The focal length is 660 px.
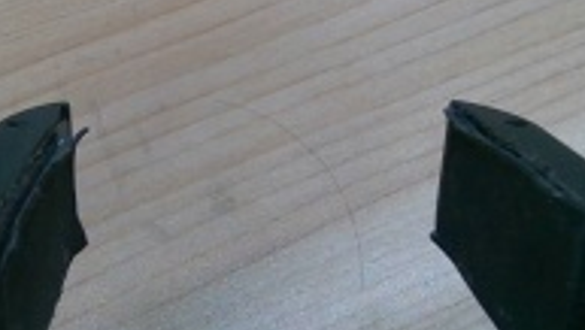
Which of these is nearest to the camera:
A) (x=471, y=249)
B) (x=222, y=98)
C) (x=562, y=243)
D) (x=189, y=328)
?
(x=562, y=243)

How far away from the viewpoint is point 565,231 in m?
0.08

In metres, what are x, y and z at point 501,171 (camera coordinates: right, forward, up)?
(0.026, 0.090, -0.001)

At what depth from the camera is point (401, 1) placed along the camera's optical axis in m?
0.18

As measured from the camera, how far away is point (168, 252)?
0.474 ft

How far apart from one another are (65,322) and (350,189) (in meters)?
0.07

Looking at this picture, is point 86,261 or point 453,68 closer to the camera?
point 86,261

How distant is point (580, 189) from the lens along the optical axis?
8.0 centimetres

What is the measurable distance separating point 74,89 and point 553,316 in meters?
0.12

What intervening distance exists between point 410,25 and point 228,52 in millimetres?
49

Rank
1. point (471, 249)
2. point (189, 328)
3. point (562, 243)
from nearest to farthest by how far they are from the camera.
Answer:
point (562, 243)
point (471, 249)
point (189, 328)

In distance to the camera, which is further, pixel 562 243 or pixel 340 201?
pixel 340 201

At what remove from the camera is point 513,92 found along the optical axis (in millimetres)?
168

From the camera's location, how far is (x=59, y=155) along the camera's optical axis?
88mm

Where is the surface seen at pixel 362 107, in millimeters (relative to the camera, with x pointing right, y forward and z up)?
(16, 165, 14)

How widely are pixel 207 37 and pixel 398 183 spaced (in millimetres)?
63

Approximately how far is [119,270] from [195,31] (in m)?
0.07

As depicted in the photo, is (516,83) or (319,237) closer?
(319,237)

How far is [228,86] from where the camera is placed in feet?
0.55

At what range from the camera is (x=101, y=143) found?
157mm

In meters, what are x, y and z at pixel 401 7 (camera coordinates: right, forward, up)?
(0.029, 0.181, 0.043)

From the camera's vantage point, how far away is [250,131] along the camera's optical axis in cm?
16.0
